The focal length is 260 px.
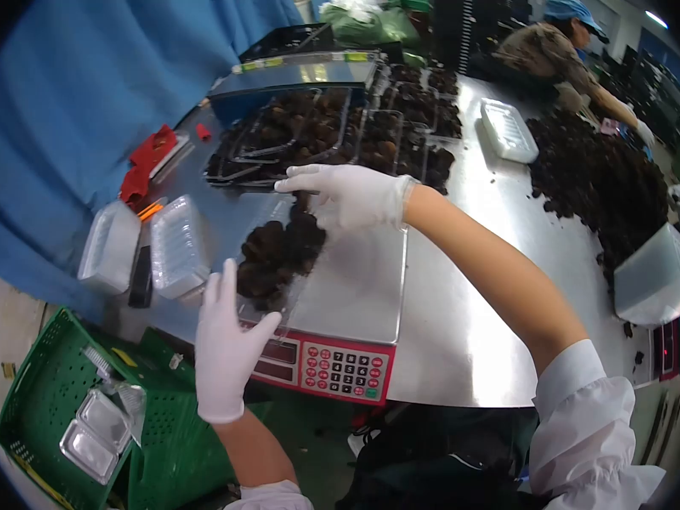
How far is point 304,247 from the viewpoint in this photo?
375mm

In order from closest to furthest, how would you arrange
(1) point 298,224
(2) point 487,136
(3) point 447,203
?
(3) point 447,203
(1) point 298,224
(2) point 487,136

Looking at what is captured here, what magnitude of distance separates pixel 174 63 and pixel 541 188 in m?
1.346

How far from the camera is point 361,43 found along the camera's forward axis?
163.5 centimetres

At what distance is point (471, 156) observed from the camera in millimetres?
571

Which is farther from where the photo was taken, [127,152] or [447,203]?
[127,152]

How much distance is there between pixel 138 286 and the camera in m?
0.531

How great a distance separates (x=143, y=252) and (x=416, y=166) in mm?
716

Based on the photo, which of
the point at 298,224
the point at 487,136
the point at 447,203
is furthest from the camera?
the point at 487,136

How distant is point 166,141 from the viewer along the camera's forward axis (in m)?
0.737

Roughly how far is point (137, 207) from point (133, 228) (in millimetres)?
162

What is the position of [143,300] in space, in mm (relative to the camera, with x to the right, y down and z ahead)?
(-481, 110, 498)

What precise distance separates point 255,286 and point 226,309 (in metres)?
0.063

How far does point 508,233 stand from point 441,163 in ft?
0.685

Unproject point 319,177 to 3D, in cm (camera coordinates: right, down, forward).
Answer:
(-2.2, -8.3, 27.2)

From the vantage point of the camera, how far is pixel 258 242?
344 millimetres

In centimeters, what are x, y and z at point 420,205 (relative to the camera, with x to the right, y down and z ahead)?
(7.5, -4.6, 23.2)

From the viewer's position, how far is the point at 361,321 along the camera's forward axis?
32.7 centimetres

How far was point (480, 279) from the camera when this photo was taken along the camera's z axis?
231 millimetres

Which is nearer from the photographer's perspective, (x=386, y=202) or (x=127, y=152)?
(x=386, y=202)

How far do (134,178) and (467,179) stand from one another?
100.8 cm

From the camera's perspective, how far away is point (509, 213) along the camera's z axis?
48.4cm
